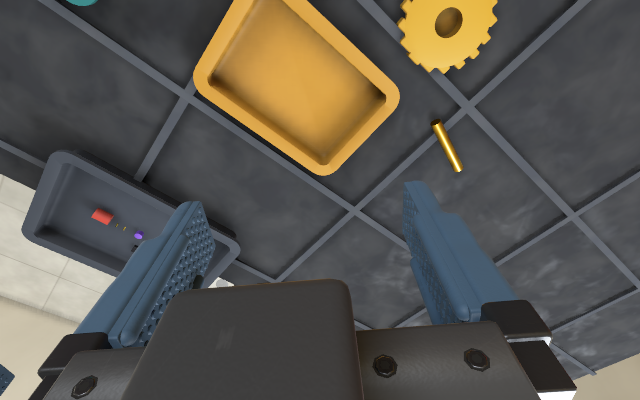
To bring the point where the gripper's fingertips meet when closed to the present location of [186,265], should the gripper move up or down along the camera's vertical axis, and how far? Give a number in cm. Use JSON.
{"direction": "down", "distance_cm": 1.9}

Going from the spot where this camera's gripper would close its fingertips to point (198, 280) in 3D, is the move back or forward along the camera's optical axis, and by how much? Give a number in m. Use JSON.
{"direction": "back", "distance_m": 0.020}

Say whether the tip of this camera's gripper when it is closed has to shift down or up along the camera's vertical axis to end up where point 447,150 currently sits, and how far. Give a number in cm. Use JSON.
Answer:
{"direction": "up", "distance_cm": 5.5}

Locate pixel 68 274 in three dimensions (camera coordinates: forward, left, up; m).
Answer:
(1.436, 1.120, -0.332)

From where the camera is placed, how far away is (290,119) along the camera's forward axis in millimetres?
296

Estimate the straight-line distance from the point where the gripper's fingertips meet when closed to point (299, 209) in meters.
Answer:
0.20

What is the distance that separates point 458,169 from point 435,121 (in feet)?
0.19

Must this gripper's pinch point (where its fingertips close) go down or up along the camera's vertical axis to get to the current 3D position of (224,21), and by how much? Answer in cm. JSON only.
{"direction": "up", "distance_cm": 13.7}

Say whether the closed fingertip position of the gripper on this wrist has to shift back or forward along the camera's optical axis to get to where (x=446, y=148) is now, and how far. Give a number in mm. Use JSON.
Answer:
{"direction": "forward", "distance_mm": 151}

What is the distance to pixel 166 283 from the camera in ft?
0.36

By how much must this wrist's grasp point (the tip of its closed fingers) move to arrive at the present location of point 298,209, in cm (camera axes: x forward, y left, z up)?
(20.1, 1.6, -0.3)

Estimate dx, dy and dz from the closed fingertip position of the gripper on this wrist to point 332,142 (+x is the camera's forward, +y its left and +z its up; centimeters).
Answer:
(15.2, -2.0, 6.3)

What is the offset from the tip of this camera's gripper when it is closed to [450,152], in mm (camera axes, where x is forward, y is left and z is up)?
(153, -134, 54)

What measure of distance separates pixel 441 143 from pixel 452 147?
0.01 meters

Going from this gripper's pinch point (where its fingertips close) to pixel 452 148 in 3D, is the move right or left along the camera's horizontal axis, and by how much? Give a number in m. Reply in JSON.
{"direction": "right", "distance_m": 0.135}

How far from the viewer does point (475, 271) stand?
9.5 cm

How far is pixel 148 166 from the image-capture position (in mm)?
319

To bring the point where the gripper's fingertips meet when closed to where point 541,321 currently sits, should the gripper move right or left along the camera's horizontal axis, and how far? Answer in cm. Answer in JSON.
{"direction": "right", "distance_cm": 6.1}

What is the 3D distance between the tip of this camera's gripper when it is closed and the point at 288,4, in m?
0.16
